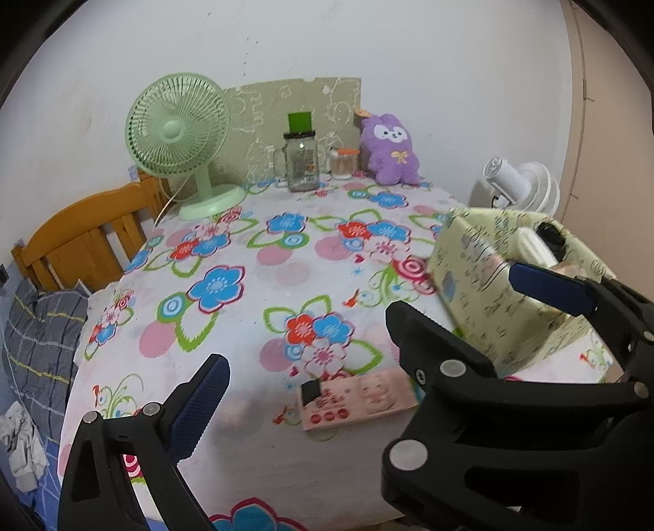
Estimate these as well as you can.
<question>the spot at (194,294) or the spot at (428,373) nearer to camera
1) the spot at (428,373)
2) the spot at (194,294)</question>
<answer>1</answer>
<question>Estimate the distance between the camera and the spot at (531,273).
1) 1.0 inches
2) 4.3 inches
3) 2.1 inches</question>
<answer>2</answer>
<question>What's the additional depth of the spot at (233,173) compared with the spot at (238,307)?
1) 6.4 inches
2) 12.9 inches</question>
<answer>2</answer>
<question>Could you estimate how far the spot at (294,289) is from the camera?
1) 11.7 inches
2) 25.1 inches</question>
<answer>1</answer>
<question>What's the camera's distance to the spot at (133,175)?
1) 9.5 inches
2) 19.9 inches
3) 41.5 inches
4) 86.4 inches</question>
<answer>2</answer>
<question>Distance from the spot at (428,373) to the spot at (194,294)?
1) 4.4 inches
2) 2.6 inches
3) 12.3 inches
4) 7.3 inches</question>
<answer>3</answer>
